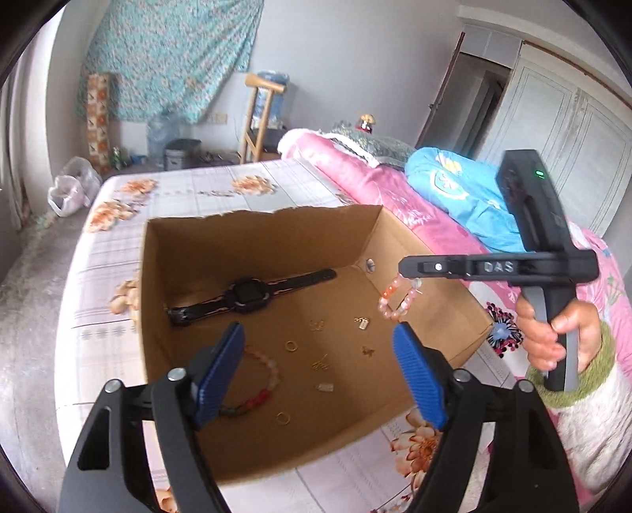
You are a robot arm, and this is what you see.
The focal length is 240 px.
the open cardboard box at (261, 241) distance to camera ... 0.272 metres
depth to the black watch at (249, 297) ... 0.279 metres
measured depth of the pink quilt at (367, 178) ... 0.612 metres
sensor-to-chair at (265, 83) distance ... 0.740 metres
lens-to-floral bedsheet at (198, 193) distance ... 0.448 metres
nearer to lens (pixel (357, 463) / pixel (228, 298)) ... pixel (357, 463)
